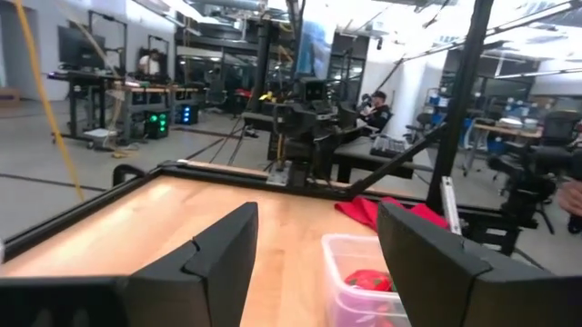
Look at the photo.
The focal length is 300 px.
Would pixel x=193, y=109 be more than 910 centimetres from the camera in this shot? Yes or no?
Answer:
no
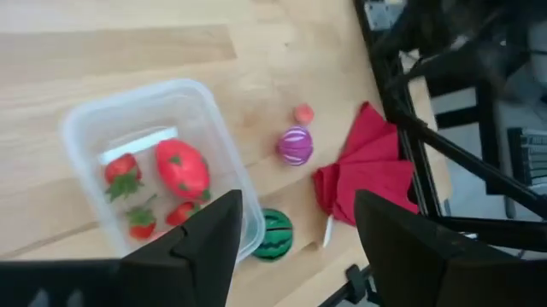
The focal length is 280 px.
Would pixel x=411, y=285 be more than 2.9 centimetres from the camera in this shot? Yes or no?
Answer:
yes
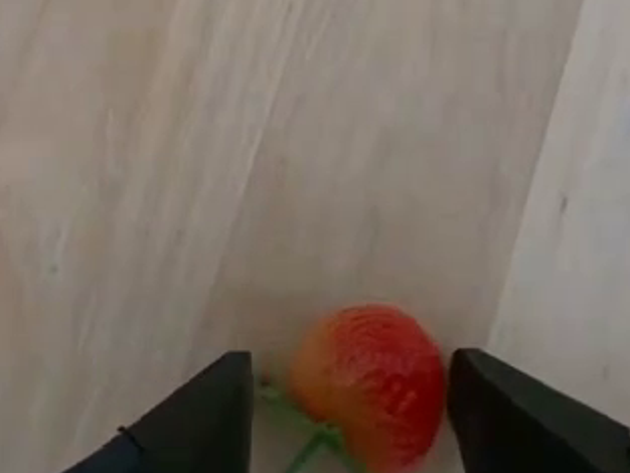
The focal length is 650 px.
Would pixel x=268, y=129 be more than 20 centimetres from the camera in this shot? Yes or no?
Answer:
no
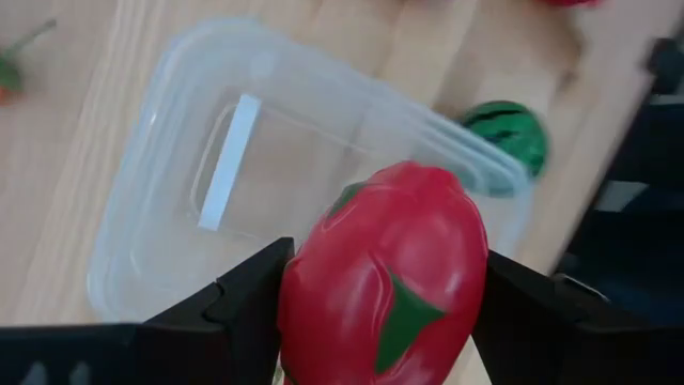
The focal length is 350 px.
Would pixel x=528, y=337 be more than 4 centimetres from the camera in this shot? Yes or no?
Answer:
yes
